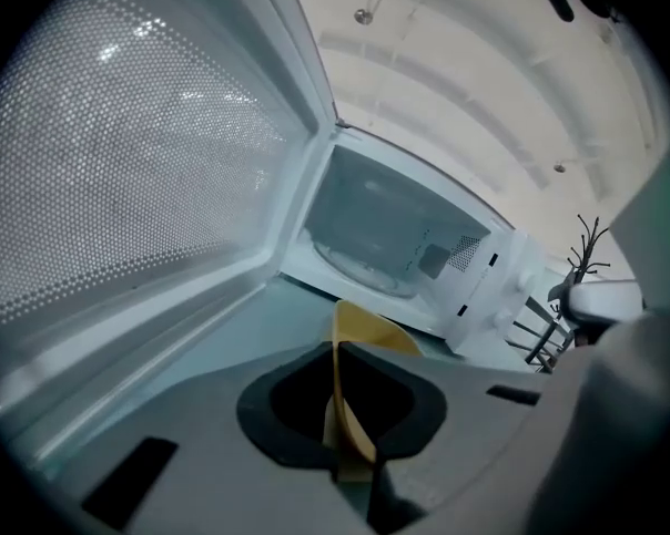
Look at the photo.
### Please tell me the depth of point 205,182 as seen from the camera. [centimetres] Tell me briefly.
Looking through the camera, point 205,182 is about 8.1 cm away.

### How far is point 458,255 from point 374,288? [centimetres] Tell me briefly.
Point 458,255 and point 374,288 sit about 18.1 cm from each other.

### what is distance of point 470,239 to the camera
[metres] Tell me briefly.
The z-distance from the camera to point 470,239 is 0.258 m.

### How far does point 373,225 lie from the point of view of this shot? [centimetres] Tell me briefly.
Relative to the camera, point 373,225 sits at a depth of 45.0 cm.

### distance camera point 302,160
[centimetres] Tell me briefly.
The depth of point 302,160 is 16.0 cm.

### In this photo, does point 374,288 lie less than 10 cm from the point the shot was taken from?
no

